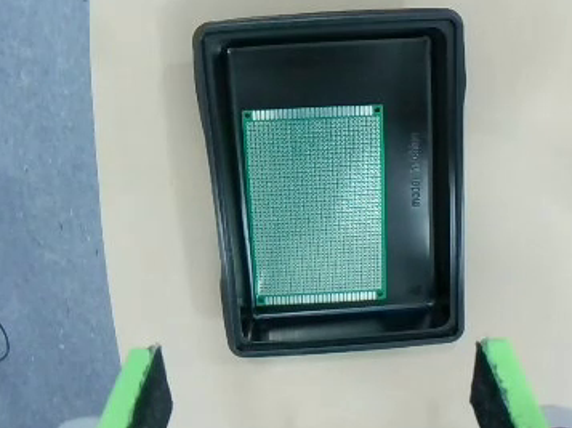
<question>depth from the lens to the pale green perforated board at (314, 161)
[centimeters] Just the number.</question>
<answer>32.6</answer>
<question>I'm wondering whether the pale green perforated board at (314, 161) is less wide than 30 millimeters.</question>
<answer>no</answer>
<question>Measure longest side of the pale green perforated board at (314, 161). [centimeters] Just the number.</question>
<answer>11.7</answer>
